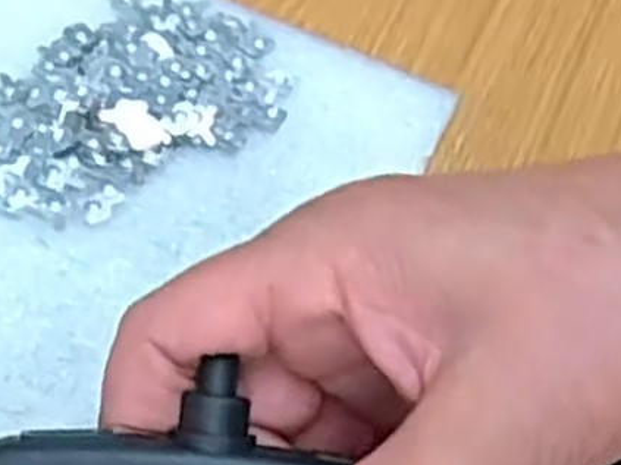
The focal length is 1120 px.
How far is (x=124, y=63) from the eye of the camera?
1.220 ft

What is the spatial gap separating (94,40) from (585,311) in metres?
0.23

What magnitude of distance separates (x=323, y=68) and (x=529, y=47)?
0.264ft

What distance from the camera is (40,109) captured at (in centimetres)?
35.9

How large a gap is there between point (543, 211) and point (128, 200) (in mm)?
159

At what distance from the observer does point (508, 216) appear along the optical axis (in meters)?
0.22

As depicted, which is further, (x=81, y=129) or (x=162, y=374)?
(x=81, y=129)

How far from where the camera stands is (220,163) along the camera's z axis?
357 mm

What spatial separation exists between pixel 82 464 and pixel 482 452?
0.249 feet

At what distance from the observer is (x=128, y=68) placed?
370mm

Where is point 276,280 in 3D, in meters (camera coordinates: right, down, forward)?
(-0.007, 0.009, 0.219)

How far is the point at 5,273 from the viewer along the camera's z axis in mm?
324

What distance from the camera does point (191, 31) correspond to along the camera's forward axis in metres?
0.39

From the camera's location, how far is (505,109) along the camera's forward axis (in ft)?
1.31

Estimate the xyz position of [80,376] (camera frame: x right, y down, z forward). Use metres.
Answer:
(-0.064, 0.040, 0.308)

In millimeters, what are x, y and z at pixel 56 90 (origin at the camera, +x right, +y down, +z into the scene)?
(-84, -47, 364)

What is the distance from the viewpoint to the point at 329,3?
16.63 inches

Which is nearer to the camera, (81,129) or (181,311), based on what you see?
(181,311)

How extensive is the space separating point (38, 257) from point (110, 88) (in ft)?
0.22

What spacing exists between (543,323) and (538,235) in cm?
1.7
